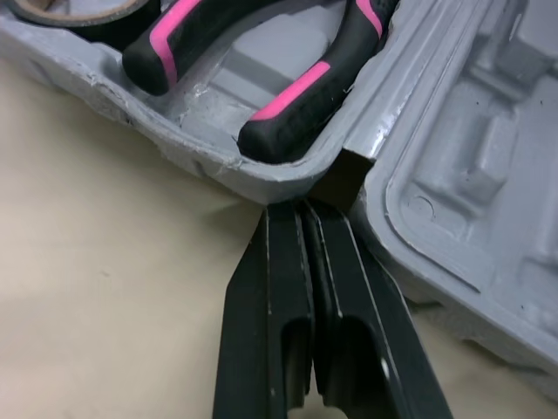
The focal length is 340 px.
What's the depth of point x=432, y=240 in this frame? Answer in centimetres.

About 7.3 centimeters.

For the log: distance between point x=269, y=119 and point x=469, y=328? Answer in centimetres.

About 6.7 centimeters.

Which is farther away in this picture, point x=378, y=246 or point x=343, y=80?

Point x=343, y=80.

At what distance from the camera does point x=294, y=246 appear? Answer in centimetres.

About 6.5 centimeters.

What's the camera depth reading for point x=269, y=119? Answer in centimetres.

About 8.3 centimeters.

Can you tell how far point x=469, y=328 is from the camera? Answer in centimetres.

About 7.7 centimeters.

